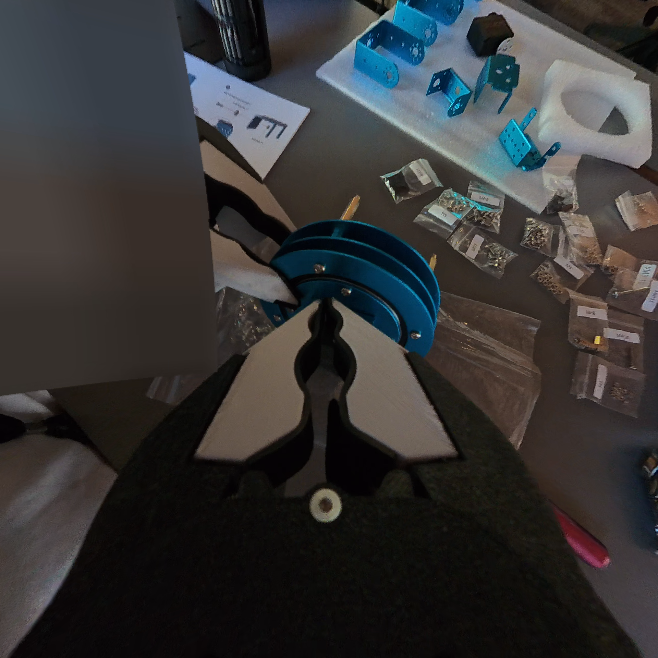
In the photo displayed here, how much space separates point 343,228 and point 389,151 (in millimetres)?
223

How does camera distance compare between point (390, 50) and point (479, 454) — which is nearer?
point (479, 454)

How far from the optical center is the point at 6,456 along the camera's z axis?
0.185 metres

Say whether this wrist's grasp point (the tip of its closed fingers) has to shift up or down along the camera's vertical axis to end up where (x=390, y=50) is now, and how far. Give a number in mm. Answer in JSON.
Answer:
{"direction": "up", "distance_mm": 339}

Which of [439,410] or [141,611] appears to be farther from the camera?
[439,410]

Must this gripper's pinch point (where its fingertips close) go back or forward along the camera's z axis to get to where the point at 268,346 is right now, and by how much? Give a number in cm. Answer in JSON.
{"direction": "back", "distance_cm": 5.3}

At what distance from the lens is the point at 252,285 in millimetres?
159

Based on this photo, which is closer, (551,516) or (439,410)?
(551,516)

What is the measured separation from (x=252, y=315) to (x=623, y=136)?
44.7cm

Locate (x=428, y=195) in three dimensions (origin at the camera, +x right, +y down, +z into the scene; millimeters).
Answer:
(108, -145, 299)

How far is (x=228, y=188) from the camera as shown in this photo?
16.7 centimetres

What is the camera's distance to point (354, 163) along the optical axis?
30.8 cm

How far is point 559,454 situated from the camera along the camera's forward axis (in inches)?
9.12

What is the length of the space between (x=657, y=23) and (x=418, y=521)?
2.621 meters

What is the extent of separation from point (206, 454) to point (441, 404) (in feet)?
0.202

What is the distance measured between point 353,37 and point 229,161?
13.79 inches

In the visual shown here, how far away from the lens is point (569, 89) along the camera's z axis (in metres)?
0.333

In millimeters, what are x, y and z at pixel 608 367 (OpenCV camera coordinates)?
(254, 35, 251)

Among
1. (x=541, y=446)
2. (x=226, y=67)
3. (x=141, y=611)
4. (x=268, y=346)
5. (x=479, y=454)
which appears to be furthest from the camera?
(x=226, y=67)

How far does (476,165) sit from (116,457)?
44.7 centimetres

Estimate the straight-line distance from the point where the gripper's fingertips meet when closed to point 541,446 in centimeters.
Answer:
22.8

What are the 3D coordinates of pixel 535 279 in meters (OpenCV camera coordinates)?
(0.207, -0.050, 0.276)

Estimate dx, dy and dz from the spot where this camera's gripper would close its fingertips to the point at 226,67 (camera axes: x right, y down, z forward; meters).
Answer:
(-0.123, -0.301, 0.181)

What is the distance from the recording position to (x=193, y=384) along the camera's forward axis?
23.5cm

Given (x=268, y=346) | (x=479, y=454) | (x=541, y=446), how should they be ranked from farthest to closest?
(x=541, y=446) > (x=268, y=346) > (x=479, y=454)

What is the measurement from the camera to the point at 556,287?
10.79 inches

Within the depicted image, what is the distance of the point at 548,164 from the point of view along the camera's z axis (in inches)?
12.07
